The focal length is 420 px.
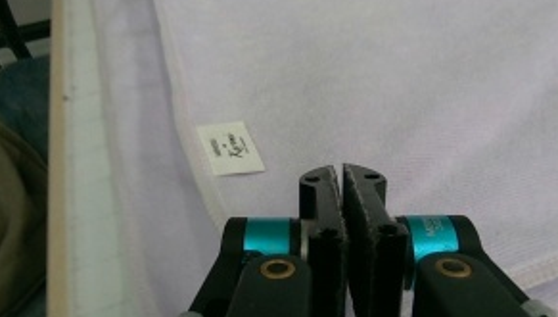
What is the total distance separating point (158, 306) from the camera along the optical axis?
0.143 metres

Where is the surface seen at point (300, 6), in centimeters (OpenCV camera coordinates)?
(1.2, -8.7, 24.5)

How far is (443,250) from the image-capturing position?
0.258ft

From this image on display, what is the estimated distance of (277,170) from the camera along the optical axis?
0.175 metres

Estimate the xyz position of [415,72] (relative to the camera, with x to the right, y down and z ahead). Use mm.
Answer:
(67, -42, 204)

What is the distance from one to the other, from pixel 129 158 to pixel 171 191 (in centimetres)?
2.9

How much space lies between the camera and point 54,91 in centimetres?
22.3

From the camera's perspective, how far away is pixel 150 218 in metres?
0.166

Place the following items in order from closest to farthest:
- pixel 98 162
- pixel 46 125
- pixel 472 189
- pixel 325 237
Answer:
pixel 325 237 → pixel 472 189 → pixel 98 162 → pixel 46 125

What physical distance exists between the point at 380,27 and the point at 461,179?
103 mm

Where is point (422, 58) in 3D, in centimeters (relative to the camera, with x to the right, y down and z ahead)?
(7.2, -5.0, 21.0)

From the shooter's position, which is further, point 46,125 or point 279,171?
point 46,125

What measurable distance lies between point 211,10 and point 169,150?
102 mm

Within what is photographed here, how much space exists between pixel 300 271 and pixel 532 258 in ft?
0.369

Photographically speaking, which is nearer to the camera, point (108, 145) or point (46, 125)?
point (108, 145)

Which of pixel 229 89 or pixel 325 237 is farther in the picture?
pixel 229 89

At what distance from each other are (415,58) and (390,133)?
53 mm

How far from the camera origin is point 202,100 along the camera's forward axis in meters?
0.204

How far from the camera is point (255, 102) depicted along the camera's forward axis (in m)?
0.201

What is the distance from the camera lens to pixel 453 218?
85 mm

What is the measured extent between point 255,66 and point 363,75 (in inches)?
2.14

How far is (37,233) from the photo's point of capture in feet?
0.902

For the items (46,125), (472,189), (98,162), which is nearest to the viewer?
(472,189)
